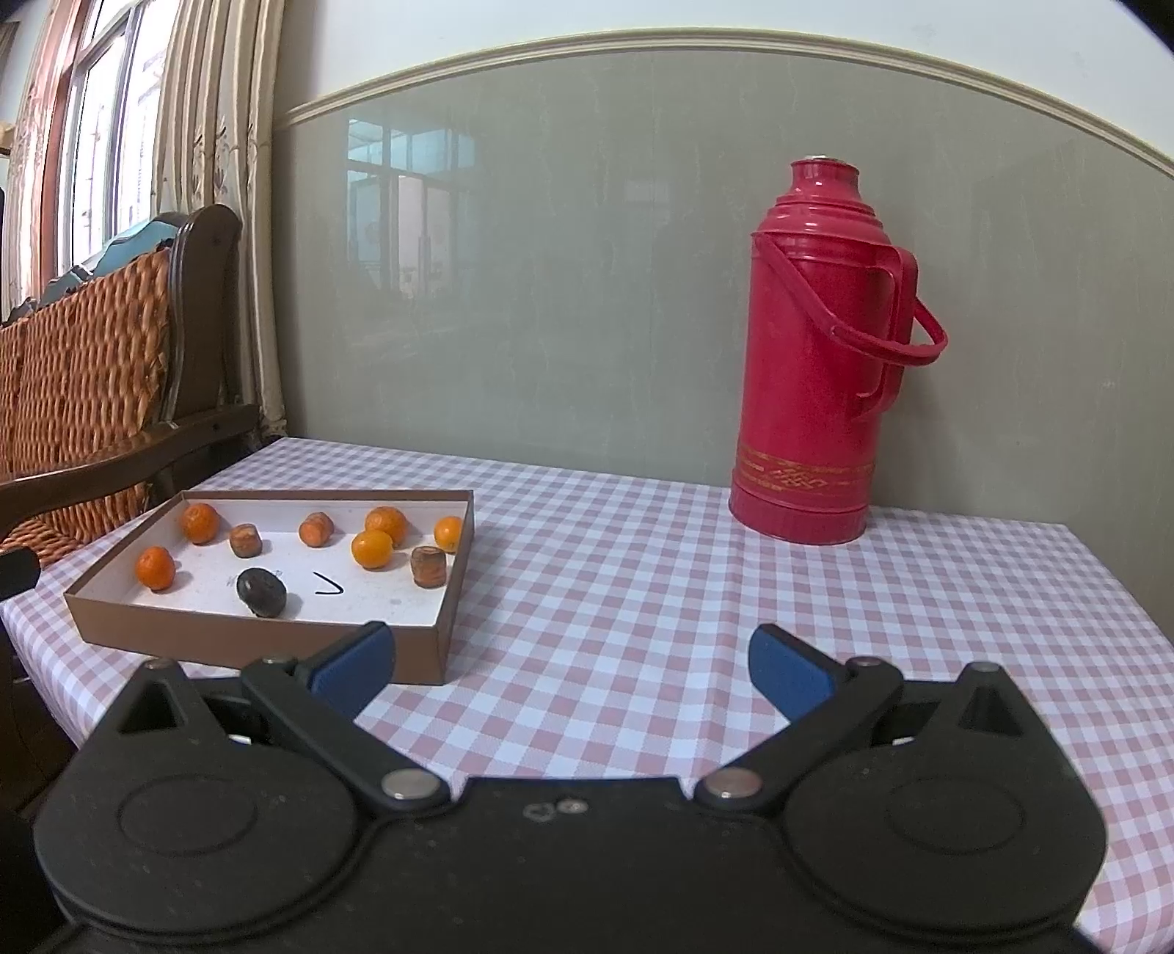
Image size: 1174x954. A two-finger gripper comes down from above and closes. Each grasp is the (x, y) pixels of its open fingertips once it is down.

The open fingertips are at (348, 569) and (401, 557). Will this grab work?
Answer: Yes

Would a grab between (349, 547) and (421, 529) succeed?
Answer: No

